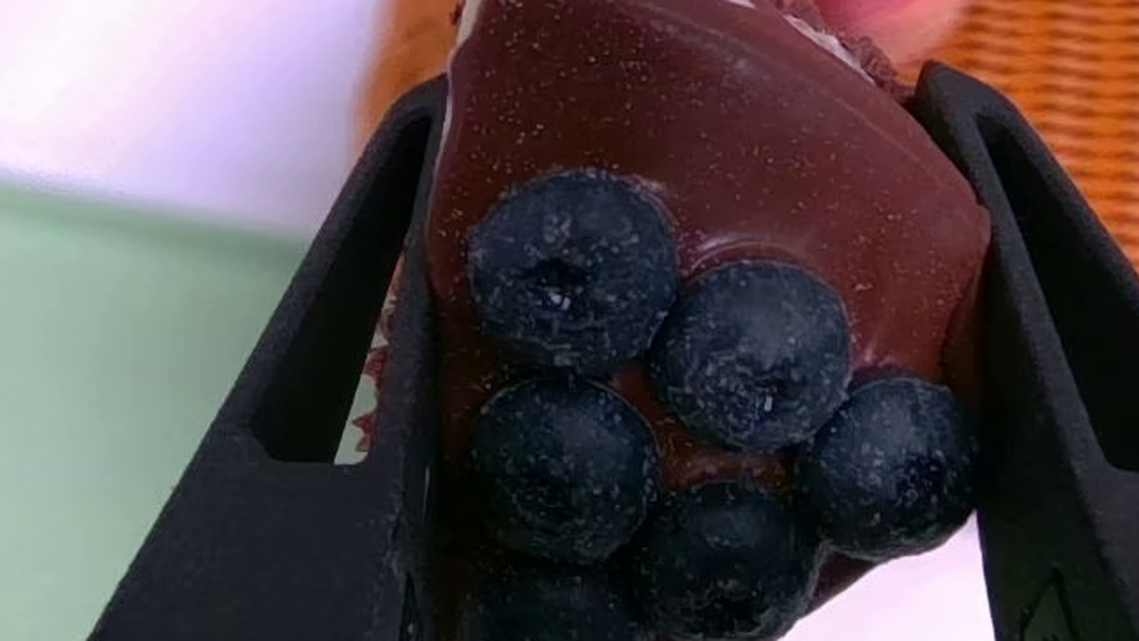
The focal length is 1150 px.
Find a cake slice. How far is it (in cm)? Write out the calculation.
Location: (709, 225)
Opposite edges: (429, 283), (972, 311)
Size in the image = sqrt((972 - 429)^2 + (311 - 283)^2) = 544 px
Real size ≈ 4.1 cm
Depth = focal length * real size / size in the image = 1150 * 4.1 / 544 = 8.7 cm
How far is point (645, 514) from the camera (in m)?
0.084
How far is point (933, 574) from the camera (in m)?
0.272
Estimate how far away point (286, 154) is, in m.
0.317
